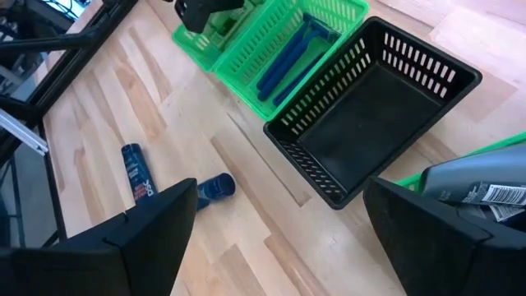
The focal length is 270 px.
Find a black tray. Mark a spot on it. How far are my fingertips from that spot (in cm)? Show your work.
Where the fingertips would meet: at (286, 192), depth ≈ 10.9 cm
Black tray: at (386, 107), depth ≈ 27.6 cm
Forward = object depth − fingertip depth = 27.6 − 10.9 = 16.7 cm
Right of the fingertips ≈ 12.0 cm
Down from the fingertips ≈ -5.9 cm
Distance = √(forward² + right² + down²) = √(16.7² + 12.0² + (-5.9)²) = 21.4 cm
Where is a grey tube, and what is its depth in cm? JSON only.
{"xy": [482, 182], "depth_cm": 16.3}
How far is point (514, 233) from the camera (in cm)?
6.2
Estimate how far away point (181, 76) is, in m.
0.44
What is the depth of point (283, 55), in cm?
33.8
